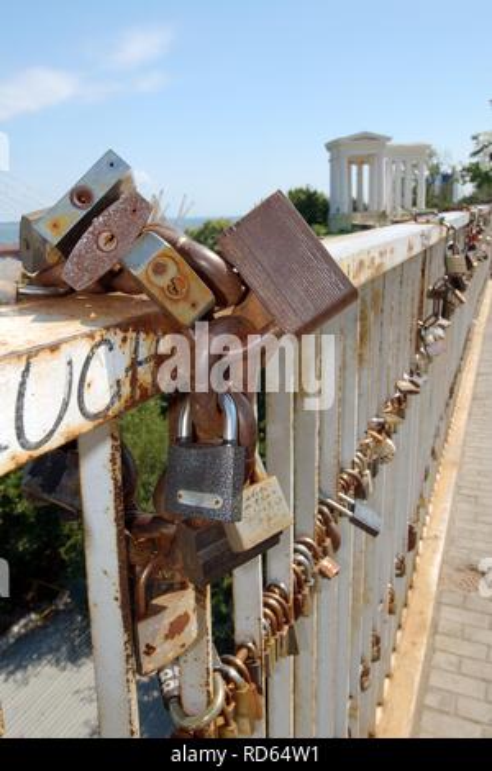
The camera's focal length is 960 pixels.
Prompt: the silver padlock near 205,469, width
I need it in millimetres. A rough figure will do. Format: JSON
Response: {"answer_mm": 46}

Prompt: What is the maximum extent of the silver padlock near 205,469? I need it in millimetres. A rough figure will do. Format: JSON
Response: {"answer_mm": 75}

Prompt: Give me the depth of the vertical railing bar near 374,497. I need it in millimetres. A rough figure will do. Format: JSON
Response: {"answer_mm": 1434}

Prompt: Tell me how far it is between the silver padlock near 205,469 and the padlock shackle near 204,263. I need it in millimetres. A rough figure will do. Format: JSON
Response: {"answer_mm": 126}

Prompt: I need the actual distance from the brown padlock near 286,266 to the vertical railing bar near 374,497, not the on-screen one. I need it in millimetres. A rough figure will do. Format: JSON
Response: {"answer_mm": 874}

